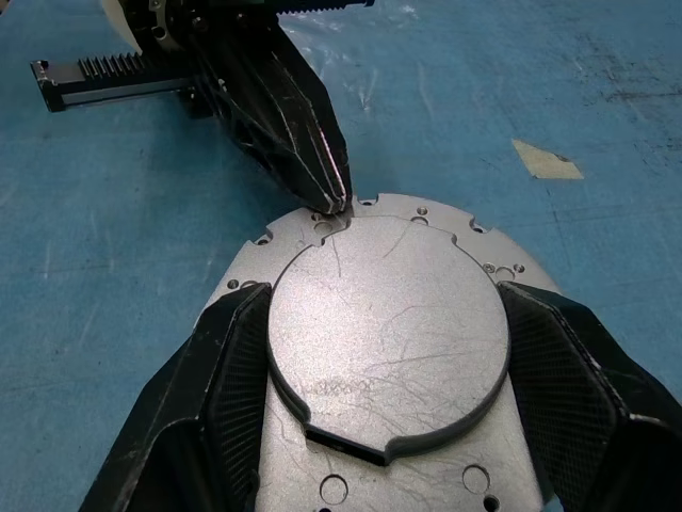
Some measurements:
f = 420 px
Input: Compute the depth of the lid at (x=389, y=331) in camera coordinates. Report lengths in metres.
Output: 0.090
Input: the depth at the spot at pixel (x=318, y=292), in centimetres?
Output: 9.7
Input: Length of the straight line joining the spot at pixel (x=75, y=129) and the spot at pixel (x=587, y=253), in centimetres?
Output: 23.7
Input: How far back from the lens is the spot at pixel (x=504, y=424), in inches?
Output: 3.2
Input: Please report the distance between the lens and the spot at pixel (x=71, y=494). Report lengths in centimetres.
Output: 11.3
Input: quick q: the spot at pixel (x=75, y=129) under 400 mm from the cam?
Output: yes
